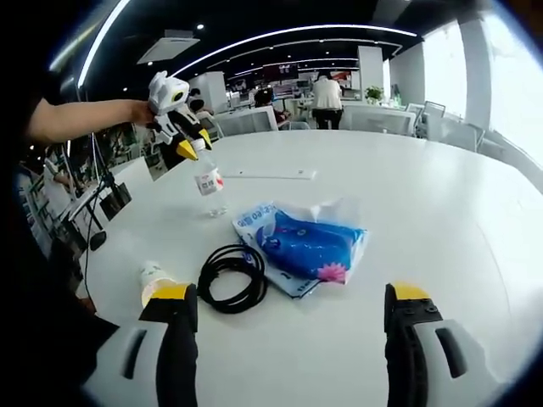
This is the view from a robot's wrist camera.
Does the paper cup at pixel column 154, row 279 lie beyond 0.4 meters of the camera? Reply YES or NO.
NO
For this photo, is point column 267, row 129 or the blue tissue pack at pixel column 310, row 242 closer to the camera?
the blue tissue pack at pixel column 310, row 242
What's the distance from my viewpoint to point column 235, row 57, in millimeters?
about 3777 millimeters
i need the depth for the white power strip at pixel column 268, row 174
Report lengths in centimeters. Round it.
about 56 centimeters
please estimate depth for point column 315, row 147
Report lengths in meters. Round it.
about 0.73 meters
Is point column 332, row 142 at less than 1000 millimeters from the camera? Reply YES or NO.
YES
